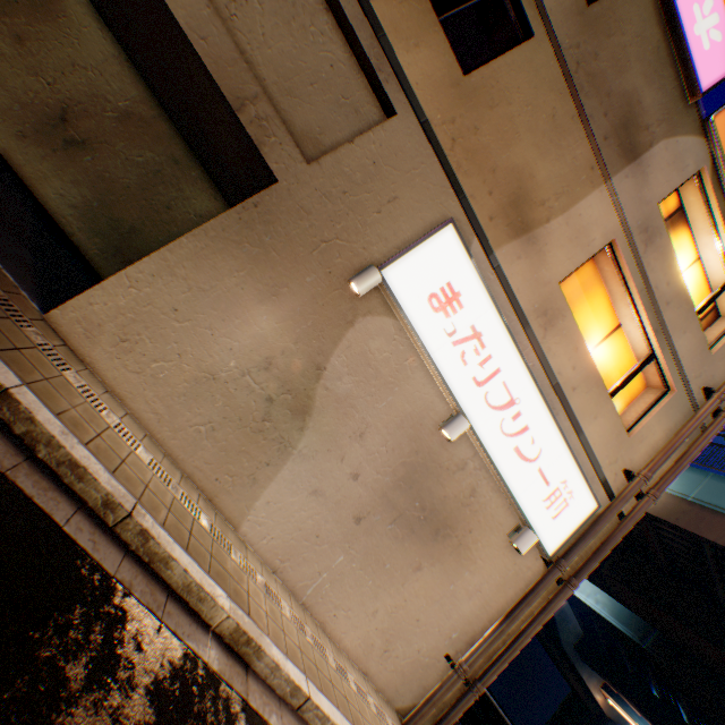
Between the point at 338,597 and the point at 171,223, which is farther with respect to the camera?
the point at 171,223

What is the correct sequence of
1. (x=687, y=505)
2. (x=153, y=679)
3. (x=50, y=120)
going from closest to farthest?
(x=153, y=679) → (x=50, y=120) → (x=687, y=505)

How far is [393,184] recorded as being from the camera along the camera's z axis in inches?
215

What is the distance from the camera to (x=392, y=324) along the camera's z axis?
5633 millimetres

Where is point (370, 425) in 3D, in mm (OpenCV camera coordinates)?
(132, 980, 5652)

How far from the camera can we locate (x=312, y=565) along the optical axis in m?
5.52

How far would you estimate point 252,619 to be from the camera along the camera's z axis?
383 centimetres

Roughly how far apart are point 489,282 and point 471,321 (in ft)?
2.85

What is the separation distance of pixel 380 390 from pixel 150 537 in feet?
11.3

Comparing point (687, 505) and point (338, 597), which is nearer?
point (338, 597)

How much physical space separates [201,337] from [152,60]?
556cm

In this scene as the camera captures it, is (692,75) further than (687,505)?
No

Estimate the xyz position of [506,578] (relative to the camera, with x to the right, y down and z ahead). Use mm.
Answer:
(2708, 4046, 6797)

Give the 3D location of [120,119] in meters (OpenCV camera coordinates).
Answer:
(-5.32, -5.35, 7.98)

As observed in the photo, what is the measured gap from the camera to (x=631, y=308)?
24.6ft

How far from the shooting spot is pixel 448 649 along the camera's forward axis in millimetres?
6484

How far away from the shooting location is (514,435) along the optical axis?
6293 millimetres

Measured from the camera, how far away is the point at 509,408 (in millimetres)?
6207

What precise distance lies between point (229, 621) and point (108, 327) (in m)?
3.56

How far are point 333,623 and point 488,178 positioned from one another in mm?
7598

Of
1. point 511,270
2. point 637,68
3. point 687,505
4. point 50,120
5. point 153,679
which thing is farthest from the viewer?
point 687,505

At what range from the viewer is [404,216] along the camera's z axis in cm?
556

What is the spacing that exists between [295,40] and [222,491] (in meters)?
6.40
